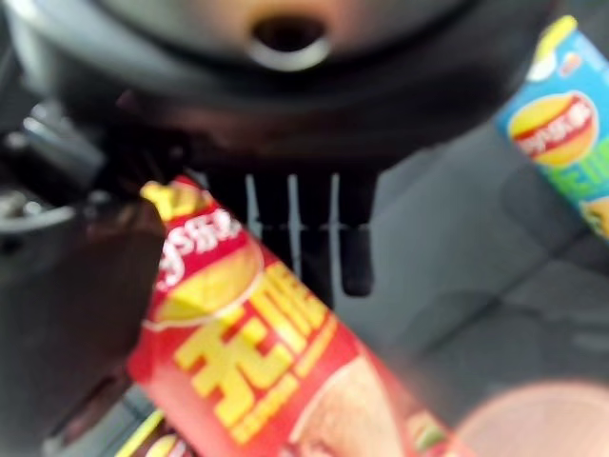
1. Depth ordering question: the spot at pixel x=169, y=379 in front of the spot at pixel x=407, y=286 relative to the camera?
yes
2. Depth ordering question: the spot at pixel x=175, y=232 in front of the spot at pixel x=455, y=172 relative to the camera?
yes
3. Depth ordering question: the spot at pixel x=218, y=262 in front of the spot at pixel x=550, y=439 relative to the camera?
yes
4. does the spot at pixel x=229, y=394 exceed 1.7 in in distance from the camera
yes
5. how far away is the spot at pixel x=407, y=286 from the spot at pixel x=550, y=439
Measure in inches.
8.4
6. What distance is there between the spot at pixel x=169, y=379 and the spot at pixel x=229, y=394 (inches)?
0.7
